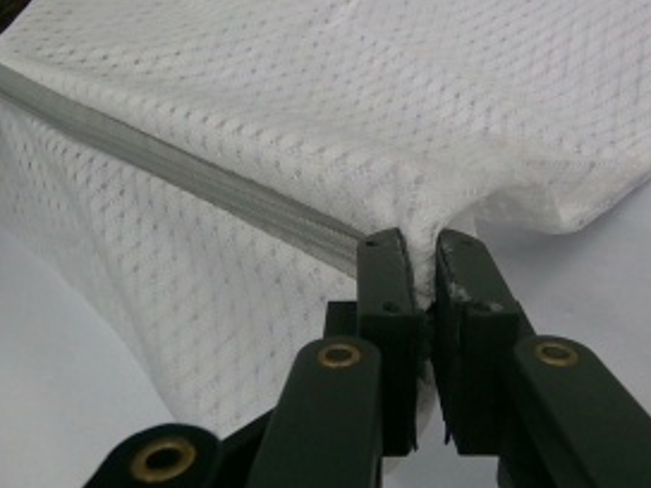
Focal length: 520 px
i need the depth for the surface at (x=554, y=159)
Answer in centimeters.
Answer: 15.8
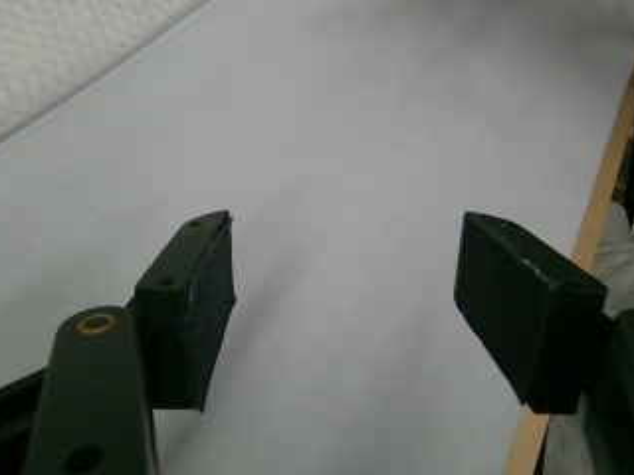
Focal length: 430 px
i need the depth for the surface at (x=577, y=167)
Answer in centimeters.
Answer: 24.0
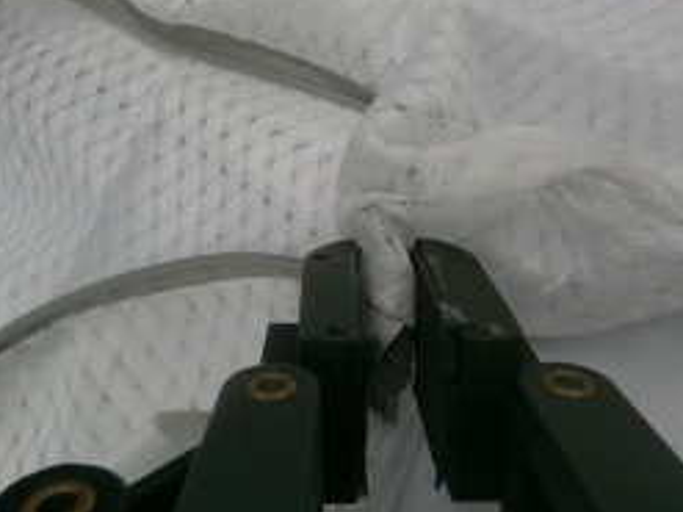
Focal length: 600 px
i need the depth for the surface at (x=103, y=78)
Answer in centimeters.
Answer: 16.2
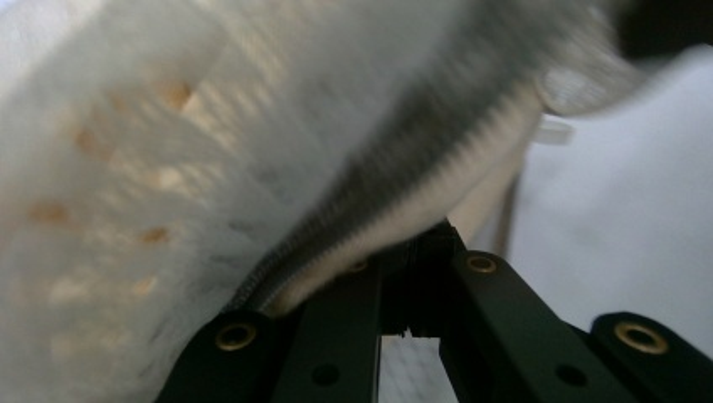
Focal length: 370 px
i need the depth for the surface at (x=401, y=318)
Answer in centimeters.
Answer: 8.6
